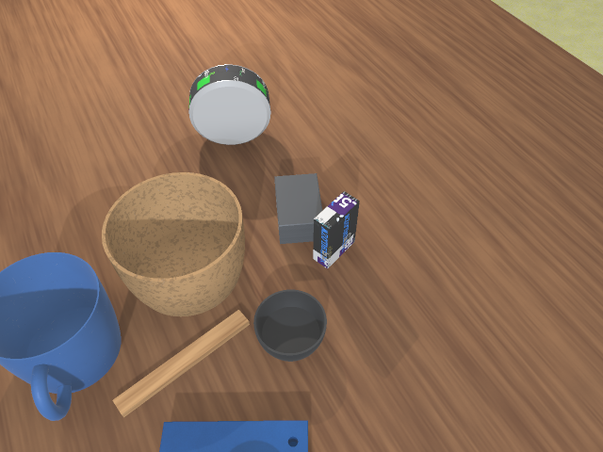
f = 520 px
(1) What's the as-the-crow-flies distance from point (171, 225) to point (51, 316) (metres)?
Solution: 0.130 m.
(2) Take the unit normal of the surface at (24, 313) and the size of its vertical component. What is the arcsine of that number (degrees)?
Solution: 6°.
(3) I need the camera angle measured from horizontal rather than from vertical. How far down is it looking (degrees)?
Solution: 52°.
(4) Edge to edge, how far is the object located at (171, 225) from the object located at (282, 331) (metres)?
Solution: 0.032 m.
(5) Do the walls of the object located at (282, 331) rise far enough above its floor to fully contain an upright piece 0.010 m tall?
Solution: Yep.
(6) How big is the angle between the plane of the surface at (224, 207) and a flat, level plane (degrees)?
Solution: 86°.
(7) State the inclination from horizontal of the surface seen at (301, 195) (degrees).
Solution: 0°.
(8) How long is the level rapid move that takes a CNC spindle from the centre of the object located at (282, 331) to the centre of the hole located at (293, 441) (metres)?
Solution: 0.091 m.
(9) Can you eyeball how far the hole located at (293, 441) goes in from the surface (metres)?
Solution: 0.012 m.
